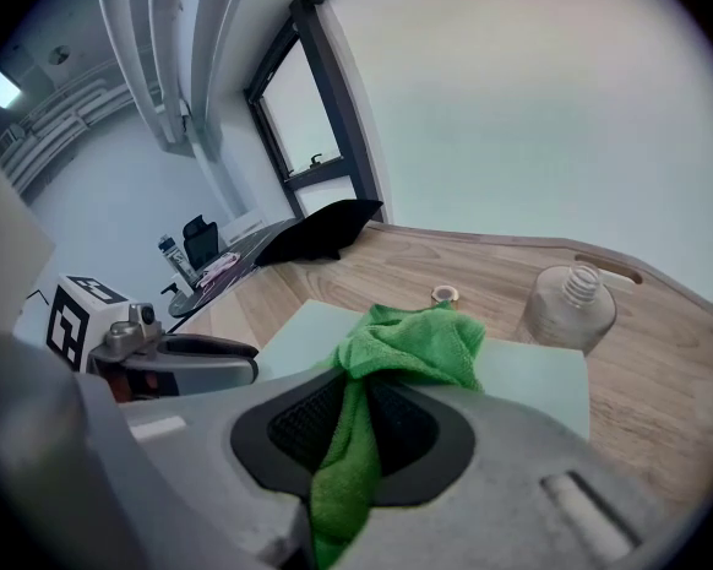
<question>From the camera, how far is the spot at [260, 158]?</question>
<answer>1.173 meters</answer>
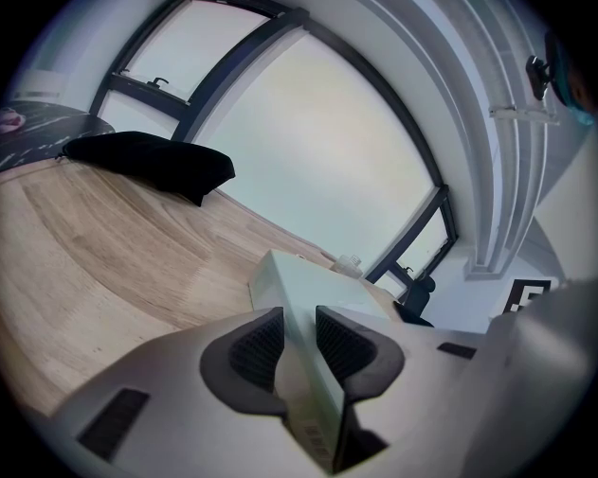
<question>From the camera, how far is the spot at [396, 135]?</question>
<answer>0.709 meters</answer>
